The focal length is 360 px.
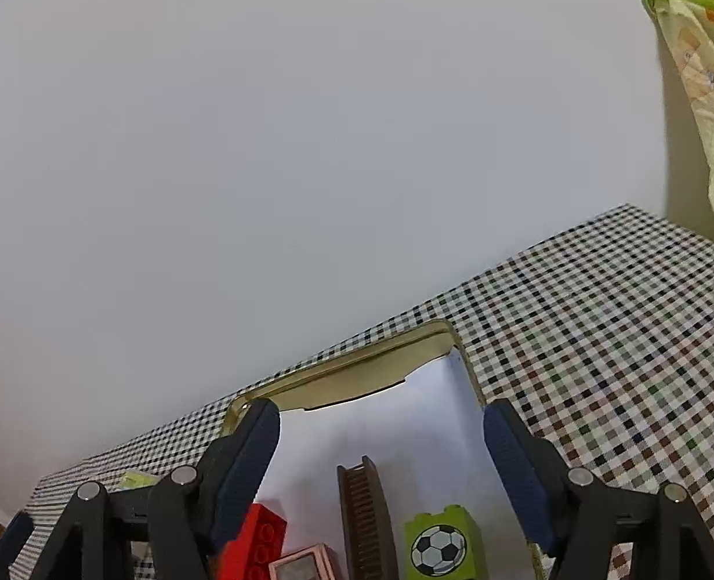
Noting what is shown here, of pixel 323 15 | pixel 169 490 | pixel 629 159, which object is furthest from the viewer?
pixel 629 159

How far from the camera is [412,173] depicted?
29.6 centimetres

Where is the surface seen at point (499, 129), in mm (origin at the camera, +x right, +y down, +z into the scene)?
(126, -147, 283)

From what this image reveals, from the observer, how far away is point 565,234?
33.1 centimetres

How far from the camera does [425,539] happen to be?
129mm

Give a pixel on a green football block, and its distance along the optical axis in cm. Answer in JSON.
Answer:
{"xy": [446, 548], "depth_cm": 12.0}

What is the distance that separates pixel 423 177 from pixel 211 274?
0.210 meters

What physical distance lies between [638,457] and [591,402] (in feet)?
0.164

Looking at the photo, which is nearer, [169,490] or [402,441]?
[169,490]

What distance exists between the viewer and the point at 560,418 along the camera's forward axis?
17.8cm

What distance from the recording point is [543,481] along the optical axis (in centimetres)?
6.6

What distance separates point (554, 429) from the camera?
17.4cm

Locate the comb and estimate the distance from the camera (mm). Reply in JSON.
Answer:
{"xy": [368, 525], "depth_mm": 166}

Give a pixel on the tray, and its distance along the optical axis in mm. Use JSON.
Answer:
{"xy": [341, 369], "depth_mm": 291}

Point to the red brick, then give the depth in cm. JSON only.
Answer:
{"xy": [254, 548], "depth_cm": 17.3}

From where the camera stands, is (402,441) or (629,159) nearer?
(402,441)

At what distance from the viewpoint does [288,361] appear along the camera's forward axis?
37.0 cm

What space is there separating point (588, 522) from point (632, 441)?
0.140m

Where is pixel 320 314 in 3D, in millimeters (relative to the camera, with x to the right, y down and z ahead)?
(-36, 24, 346)

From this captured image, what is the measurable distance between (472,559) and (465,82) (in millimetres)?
331

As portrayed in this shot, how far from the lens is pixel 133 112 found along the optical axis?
238mm
